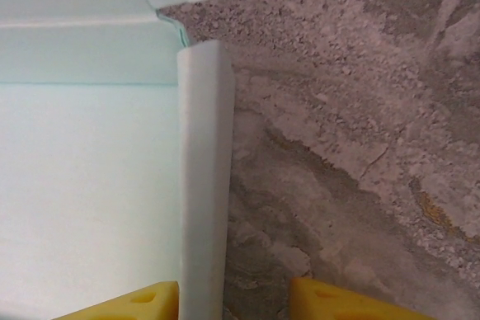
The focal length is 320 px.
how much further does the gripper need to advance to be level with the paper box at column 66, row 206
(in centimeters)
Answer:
The paper box at column 66, row 206: 2.7 centimeters.
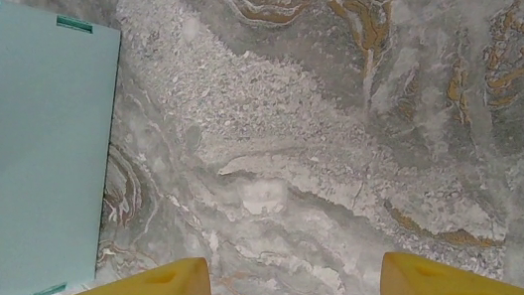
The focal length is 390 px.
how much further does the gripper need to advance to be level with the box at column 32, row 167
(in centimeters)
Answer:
The box at column 32, row 167: 9.6 centimeters.
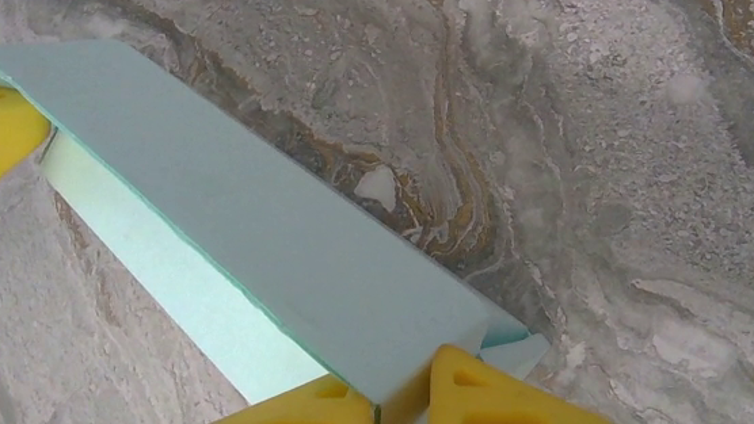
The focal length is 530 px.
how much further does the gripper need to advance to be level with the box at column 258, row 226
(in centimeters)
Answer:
The box at column 258, row 226: 2.9 centimeters.
